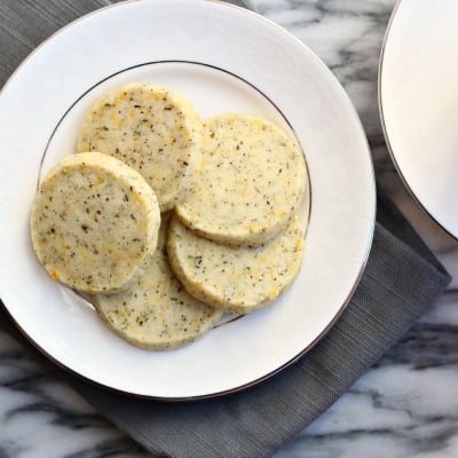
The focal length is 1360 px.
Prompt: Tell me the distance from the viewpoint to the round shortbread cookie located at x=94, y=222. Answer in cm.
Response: Roughly 56.3 centimeters.

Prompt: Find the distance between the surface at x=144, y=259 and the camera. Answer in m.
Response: Its depth is about 0.564 meters.

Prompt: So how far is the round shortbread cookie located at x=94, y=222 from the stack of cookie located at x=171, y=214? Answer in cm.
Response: Close to 3.4 centimeters.

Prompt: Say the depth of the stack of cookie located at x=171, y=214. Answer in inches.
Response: It's roughly 22.8 inches from the lens.

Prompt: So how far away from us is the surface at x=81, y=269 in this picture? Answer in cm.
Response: 56.5 centimeters, roughly.

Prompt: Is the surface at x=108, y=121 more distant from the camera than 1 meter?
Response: no

